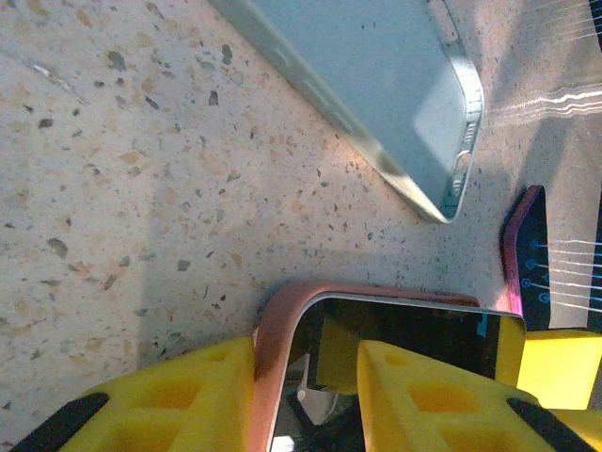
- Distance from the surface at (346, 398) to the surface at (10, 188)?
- Around 0.098m
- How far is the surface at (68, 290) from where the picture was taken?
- Around 0.069m
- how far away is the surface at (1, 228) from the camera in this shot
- Around 0.061m
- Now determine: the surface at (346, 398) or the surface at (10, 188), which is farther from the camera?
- The surface at (346, 398)
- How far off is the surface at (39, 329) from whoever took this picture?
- Around 0.066m
